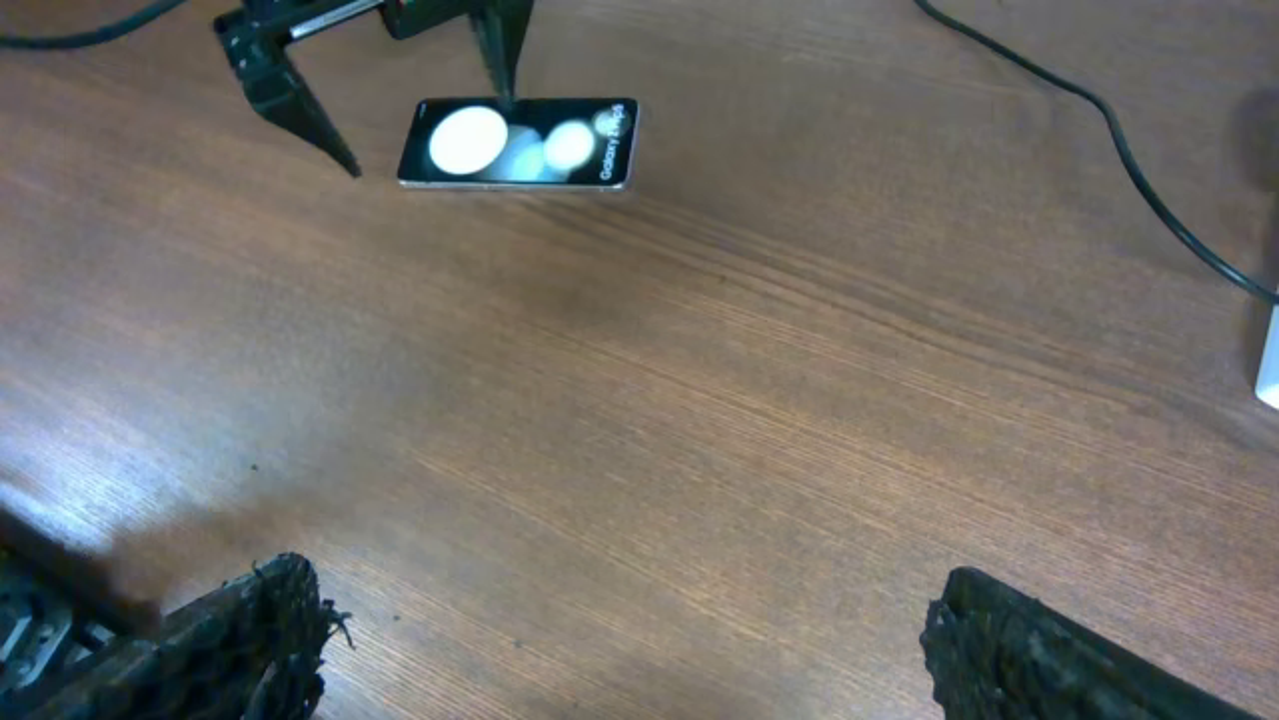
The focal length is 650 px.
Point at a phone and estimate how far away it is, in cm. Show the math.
Pixel: (548, 143)
Opposite edges: (406, 144), (632, 144)
Size in the image = 632 - 406 = 226 px
Real size ~ 16.5 cm
Depth = focal length * real size / size in the image = 650 * 16.5 / 226 = 47.5 cm
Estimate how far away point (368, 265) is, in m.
0.439
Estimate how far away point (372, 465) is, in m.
0.389
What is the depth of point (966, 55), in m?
0.415
